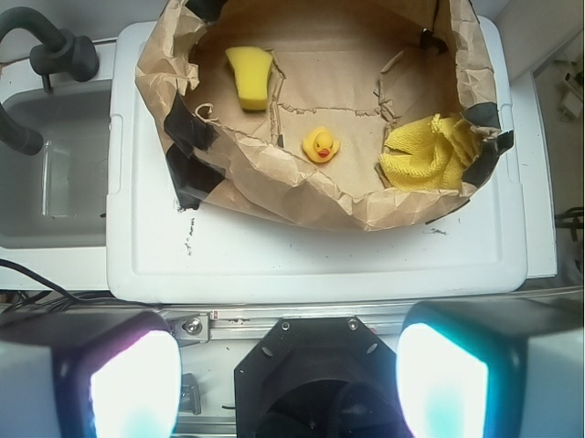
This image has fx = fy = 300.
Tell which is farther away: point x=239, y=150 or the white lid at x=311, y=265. Comparing how far point x=239, y=150 and the white lid at x=311, y=265 are from the camera, the farther is the white lid at x=311, y=265.
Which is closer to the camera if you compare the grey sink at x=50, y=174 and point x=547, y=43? Between the grey sink at x=50, y=174 and point x=547, y=43, the one more in the foreground is point x=547, y=43.
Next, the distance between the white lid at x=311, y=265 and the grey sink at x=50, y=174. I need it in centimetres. The Euclidean distance from the white lid at x=311, y=265 to the grey sink at x=50, y=174 measures 31.8 cm.
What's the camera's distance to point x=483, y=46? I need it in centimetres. From the lens, point x=483, y=46 is about 19.4 cm away.
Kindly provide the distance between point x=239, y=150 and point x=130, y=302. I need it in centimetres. Measured in 3D, the distance from point x=239, y=150 to point x=130, y=302 is 21.9 cm.
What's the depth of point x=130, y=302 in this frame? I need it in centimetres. From the lens, point x=130, y=302 is about 30.9 cm away.
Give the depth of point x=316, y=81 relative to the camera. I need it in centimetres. The picture puts point x=316, y=81 at a depth of 30.4 cm.
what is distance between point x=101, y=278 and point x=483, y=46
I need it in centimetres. Taking depth into account, point x=101, y=278 and point x=483, y=46 are 39.7 cm apart.
